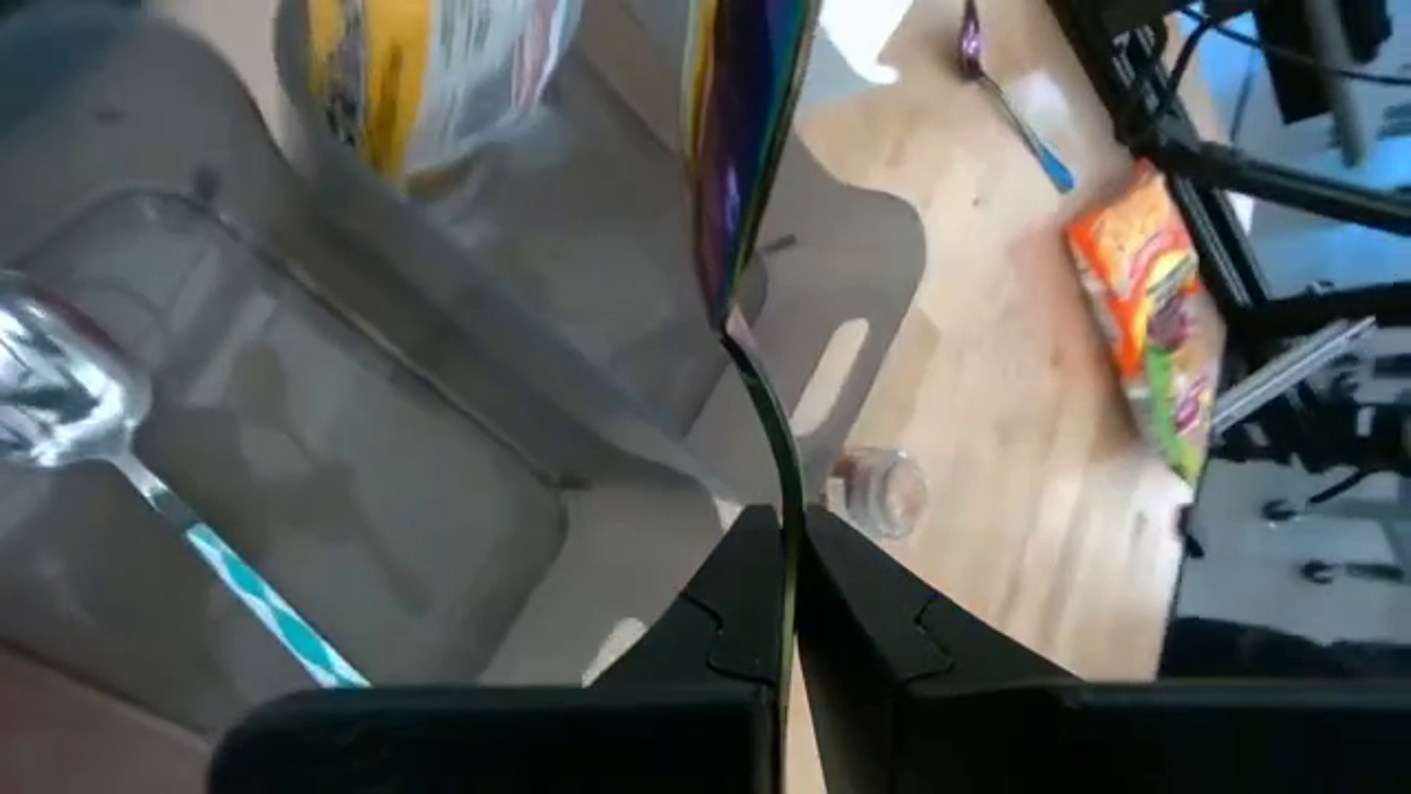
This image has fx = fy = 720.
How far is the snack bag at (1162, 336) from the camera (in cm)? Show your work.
True span ~ 20.0 cm
Edge pixels: (1117, 202), (1203, 459)
Span in the image = sqrt((1203 - 1117)**2 + (459 - 202)**2) = 271 px
Depth = focal length * true span / span in the image = 720 * 20.0 / 271 = 53.1 cm
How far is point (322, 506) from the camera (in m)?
0.22
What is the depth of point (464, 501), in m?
0.25
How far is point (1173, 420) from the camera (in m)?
0.51
